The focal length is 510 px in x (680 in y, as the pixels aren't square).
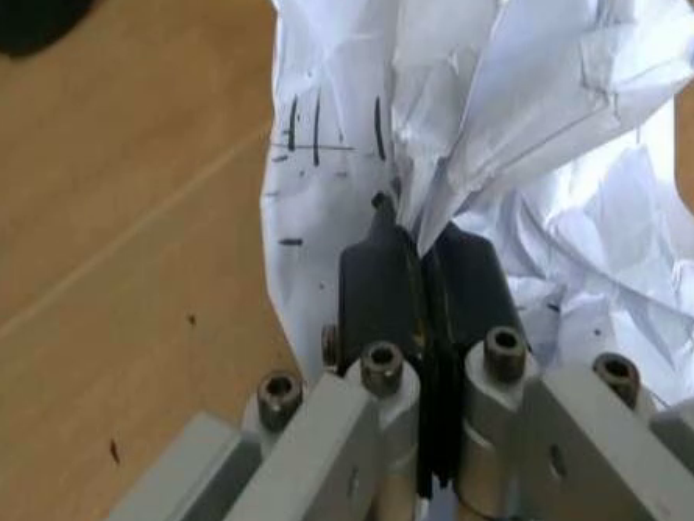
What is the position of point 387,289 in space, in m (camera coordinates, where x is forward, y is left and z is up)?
(0.100, -0.008, -0.004)

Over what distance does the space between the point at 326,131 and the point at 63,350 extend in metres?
0.092

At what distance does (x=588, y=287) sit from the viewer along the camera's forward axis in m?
0.116

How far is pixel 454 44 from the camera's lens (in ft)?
0.347

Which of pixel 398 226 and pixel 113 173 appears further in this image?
pixel 113 173

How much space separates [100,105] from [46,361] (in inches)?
2.60

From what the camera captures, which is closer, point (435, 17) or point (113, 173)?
point (435, 17)

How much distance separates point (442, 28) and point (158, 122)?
0.104 m

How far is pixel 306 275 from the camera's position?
12.7 cm

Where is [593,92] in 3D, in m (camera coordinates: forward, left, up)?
(0.098, -0.049, 0.025)

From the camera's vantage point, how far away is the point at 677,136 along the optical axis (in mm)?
153

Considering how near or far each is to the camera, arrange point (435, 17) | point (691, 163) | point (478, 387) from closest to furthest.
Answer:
point (478, 387), point (435, 17), point (691, 163)

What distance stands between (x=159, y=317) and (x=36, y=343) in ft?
0.121

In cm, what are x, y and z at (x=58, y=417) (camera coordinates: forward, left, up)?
(14.4, 8.1, -3.3)

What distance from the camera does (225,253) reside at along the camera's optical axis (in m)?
0.153

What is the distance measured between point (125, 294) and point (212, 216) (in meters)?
0.031

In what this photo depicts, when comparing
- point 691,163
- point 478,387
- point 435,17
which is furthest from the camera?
point 691,163

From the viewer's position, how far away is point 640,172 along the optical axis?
0.391 ft

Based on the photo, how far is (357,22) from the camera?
0.125 m

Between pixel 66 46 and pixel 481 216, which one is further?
pixel 66 46

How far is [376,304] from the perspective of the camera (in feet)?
0.320

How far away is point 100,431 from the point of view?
0.142 meters

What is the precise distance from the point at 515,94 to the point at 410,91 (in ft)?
0.072
